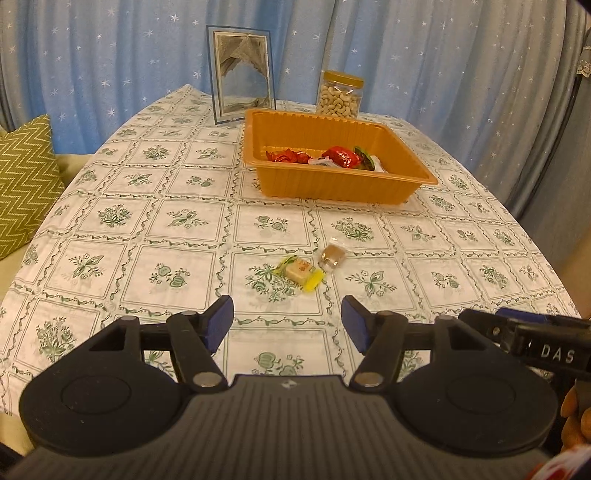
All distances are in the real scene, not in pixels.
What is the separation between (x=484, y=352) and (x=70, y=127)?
4.138 ft

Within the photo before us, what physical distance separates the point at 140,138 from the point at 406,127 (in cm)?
74.4

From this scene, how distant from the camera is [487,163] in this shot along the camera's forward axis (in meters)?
1.103

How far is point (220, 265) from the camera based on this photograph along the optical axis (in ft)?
0.879

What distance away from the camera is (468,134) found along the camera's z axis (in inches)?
34.53

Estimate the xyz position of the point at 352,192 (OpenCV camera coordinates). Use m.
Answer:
(0.088, -0.057, 0.370)

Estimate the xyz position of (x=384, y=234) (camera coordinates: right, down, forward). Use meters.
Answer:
(0.124, 0.001, 0.342)

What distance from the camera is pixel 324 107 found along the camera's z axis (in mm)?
577

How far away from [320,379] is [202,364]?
3.1 cm

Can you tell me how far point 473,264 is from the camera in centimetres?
32.0

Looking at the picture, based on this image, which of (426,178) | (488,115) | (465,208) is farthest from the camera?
(488,115)

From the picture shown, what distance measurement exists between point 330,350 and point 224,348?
87 mm

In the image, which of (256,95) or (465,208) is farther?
(256,95)

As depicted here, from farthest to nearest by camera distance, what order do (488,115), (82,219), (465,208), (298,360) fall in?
(488,115), (465,208), (82,219), (298,360)

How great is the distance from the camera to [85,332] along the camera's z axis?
0.595 ft

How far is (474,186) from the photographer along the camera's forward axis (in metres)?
0.517

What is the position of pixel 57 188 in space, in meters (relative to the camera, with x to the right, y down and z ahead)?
(-0.750, -0.149, 0.652)

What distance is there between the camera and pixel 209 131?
1.686ft

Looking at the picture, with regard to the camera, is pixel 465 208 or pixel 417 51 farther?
pixel 417 51

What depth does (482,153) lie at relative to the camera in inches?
42.22

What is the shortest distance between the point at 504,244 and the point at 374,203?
0.253 meters

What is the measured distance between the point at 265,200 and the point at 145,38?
0.775 meters

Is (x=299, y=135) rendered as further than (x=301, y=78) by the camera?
No
